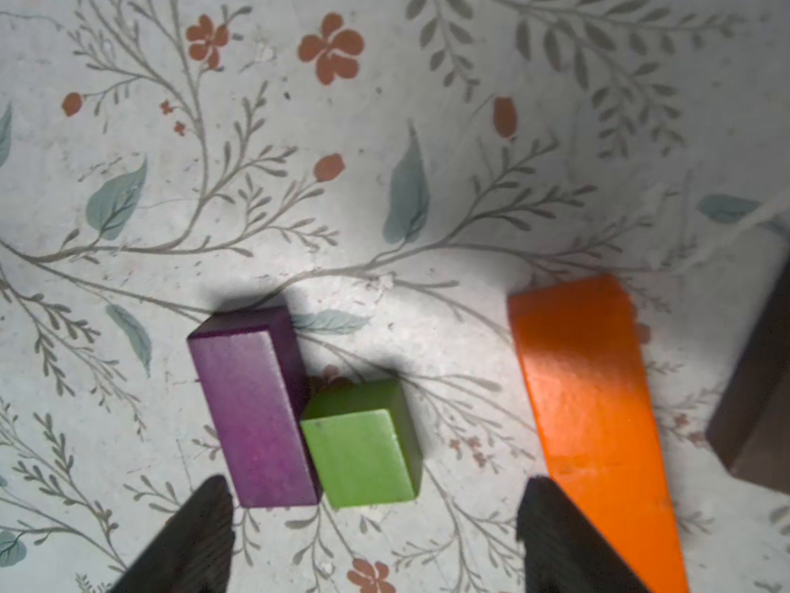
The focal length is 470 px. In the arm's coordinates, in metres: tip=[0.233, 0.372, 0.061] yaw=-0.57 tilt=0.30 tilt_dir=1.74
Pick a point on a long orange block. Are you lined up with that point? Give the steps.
Long orange block: at (573, 323)
Where the gripper would land: (421, 370)
Offset right in the picture ≈ 0.040 m
Offset up in the picture ≈ 0.025 m
Picture right, in the arm's axes = (cos(yaw), sin(yaw)) = (cos(-0.57), sin(-0.57)) = (0.842, -0.540)
Picture up, in the arm's axes = (-sin(yaw), cos(yaw)) = (0.540, 0.842)
Move = offset right × picture right + offset up × picture up = 0.040 × (0.842, -0.540) + 0.025 × (0.540, 0.842) = (0.047, -0.001) m
Goal = tip + move = (0.233, 0.372) + (0.047, -0.001) = (0.280, 0.371) m
Length of the move = √(0.047² + (-0.001)²) = 0.047 m
Lined up (within 0.02 m)? 0.047 ≥ 0.02, so no
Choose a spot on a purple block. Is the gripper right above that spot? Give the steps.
Purple block: at (243, 346)
Where the gripper would land: (421, 370)
Offset right in the picture ≈ -0.051 m
Offset up in the picture ≈ 0.010 m
Picture right, in the arm's axes = (cos(yaw), sin(yaw)) = (cos(-0.57), sin(-0.57)) = (0.842, -0.540)
Picture up, in the arm's axes = (-sin(yaw), cos(yaw)) = (0.540, 0.842)
Move = offset right × picture right + offset up × picture up = -0.051 × (0.842, -0.540) + 0.010 × (0.540, 0.842) = (-0.038, 0.036) m
Goal = tip + move = (0.233, 0.372) + (-0.038, 0.036) = (0.195, 0.408) m
Length of the move = √((-0.038)² + 0.036²) = 0.052 m
Lined up (within 0.02 m)? 0.052 ≥ 0.02, so no
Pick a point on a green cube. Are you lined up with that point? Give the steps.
Green cube: at (359, 430)
Where the gripper would land: (421, 370)
Offset right in the picture ≈ -0.016 m
Offset up in the picture ≈ -0.012 m
Picture right, in the arm's axes = (cos(yaw), sin(yaw)) = (cos(-0.57), sin(-0.57)) = (0.842, -0.540)
Picture up, in the arm's axes = (-sin(yaw), cos(yaw)) = (0.540, 0.842)
Move = offset right × picture right + offset up × picture up = -0.016 × (0.842, -0.540) + (-0.012) × (0.540, 0.842) = (-0.020, -0.001) m
Goal = tip + move = (0.233, 0.372) + (-0.020, -0.001) = (0.213, 0.371) m
Length of the move = √((-0.020)² + (-0.001)²) = 0.02002 m
Lined up (within 0.02 m)? 0.02002 ≥ 0.02, so no
